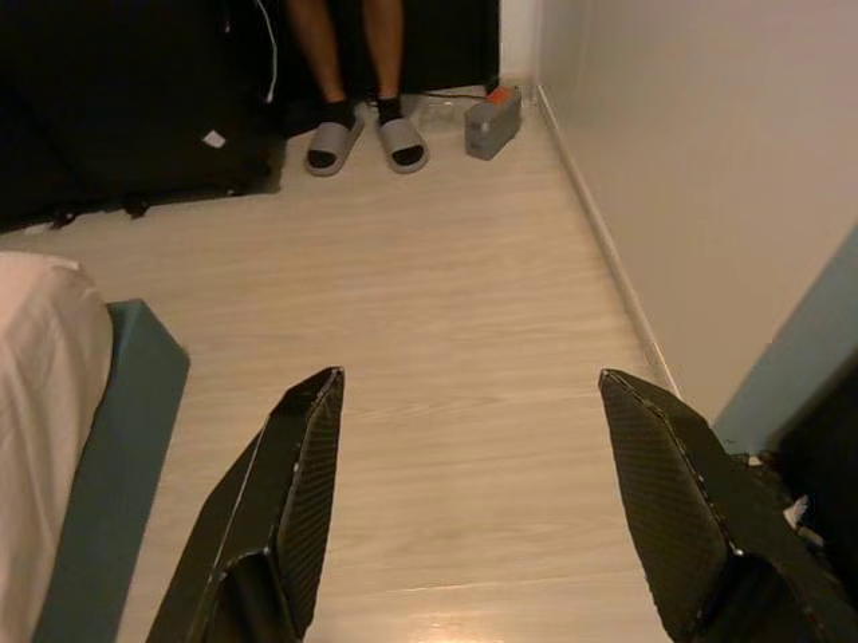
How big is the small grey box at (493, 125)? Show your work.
Physical span ≈ 16.6 cm
Edges: (493, 90), (493, 157)
Apparent span = 157 − 90 = 67 px
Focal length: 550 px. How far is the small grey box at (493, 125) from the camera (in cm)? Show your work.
Depth = focal length × physical span / apparent span = 550 × 16.6 / 67 = 136.3 cm
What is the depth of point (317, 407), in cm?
9.4
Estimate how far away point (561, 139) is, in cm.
130.7
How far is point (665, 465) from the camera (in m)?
0.084
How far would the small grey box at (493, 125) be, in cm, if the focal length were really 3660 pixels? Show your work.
Depth = focal length × physical span / apparent span = 3660 × 16.6 / 67 = 906.8 cm
